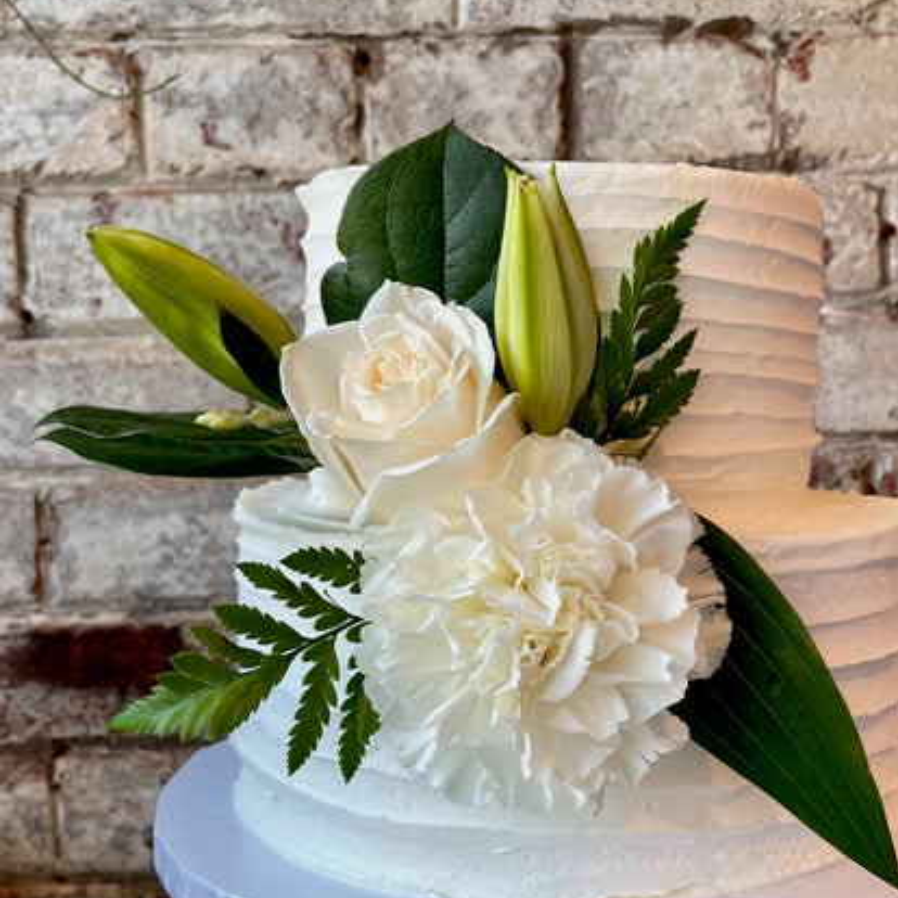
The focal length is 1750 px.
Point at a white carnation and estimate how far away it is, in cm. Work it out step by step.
Position in the image: (539, 627)
Edge pixels: (408, 766), (664, 484)
Span in the image = √((664 - 408)² + (766 - 484)²) = 381 px
True span ≈ 10.6 cm
Depth = focal length · true span / span in the image = 1750 · 10.6 / 381 = 48.7 cm
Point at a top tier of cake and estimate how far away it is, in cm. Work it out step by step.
Position in the image: (716, 293)
Edge pixels: (326, 172), (816, 376)
Span in the image = √((816 - 326)² + (376 - 172)²) = 531 px
True span ≈ 17.3 cm
Depth = focal length · true span / span in the image = 1750 · 17.3 / 531 = 57.0 cm
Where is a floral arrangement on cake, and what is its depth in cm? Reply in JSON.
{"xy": [478, 510], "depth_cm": 48.6}
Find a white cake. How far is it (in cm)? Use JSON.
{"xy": [727, 489], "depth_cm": 57.8}
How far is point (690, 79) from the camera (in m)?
0.766
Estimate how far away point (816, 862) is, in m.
0.569
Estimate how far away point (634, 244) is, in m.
0.553
